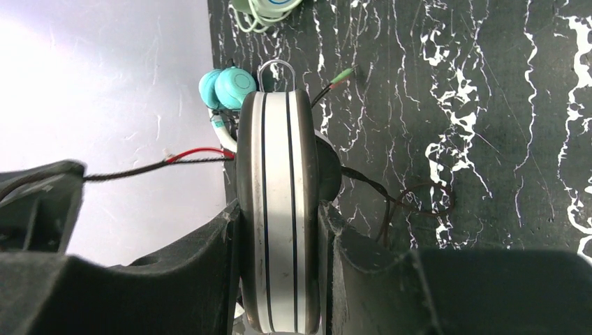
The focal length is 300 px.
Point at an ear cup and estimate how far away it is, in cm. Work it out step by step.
Position in the image: (235, 85)
Edge pixels: (220, 102), (246, 72)
Apparent span = √((246 - 220)² + (102 - 72)²) = 40 px
Actual span ≈ 8.0 cm
Depth = focal length × actual span / apparent span = 300 × 8.0 / 40 = 60.0 cm
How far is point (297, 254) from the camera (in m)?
0.13
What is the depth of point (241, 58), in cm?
67.0
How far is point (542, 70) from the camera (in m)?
0.28
